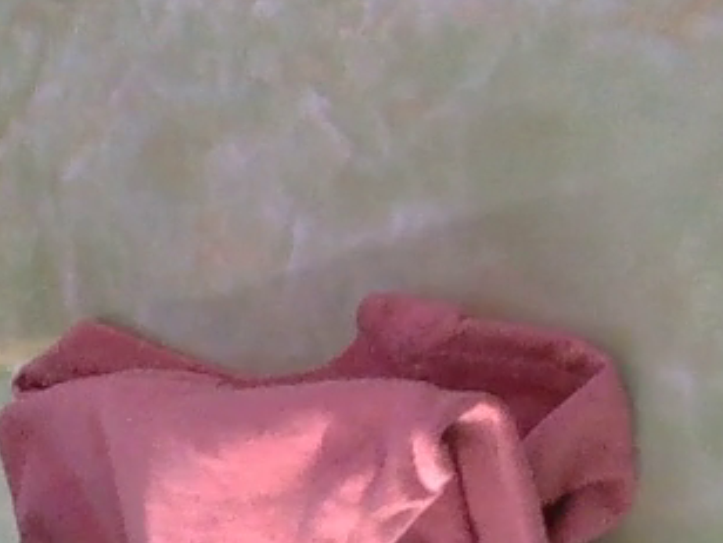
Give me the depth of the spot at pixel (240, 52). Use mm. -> about 278 mm
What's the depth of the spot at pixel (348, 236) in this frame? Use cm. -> about 25.0 cm
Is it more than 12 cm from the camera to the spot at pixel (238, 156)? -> yes
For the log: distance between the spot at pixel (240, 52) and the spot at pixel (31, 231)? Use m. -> about 0.163 m
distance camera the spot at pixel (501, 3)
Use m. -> about 0.206 m
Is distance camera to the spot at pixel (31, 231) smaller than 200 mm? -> no
